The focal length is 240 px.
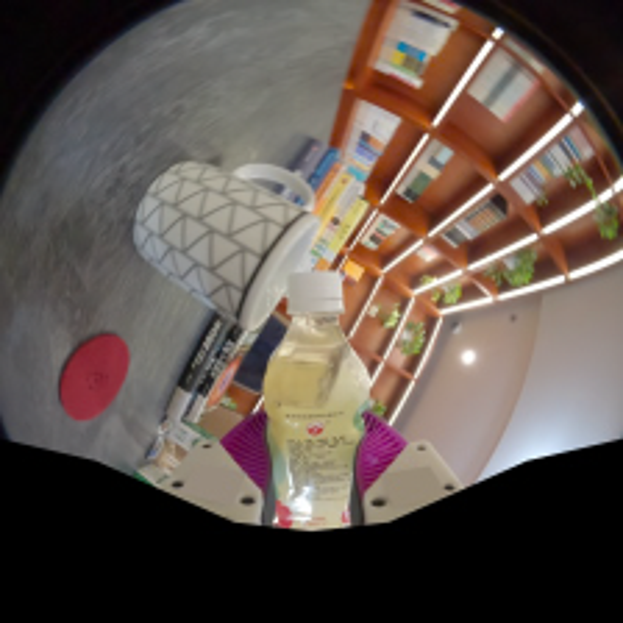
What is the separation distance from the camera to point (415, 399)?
2.345m

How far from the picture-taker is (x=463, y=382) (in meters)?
1.865

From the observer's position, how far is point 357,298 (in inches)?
102.79

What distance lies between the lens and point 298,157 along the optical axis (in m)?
0.269

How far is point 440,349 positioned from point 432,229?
4.680 feet

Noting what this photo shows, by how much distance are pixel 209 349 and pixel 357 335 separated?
2297 mm

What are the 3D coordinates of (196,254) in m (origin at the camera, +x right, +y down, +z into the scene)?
(-0.055, -0.026, 0.103)

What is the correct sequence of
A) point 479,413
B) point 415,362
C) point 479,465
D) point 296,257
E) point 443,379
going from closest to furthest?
point 296,257 < point 479,465 < point 479,413 < point 443,379 < point 415,362

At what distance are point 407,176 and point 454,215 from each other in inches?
15.94

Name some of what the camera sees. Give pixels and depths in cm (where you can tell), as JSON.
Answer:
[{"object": "patterned white mug", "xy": [218, 235], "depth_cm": 10.1}, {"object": "grey table", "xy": [140, 168], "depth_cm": 8.5}, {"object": "red coaster", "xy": [95, 374]}]

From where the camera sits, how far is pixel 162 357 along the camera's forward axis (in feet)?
0.772

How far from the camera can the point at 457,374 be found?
2012 millimetres

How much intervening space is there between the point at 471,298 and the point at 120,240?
8.538 ft

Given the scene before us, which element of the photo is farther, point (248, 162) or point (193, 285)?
point (248, 162)

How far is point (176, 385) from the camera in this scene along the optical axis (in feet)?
1.052

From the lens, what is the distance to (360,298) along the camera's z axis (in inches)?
102.92

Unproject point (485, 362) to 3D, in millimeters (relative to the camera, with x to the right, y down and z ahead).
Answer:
(1530, 469, 1716)

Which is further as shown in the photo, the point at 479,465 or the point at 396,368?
the point at 396,368
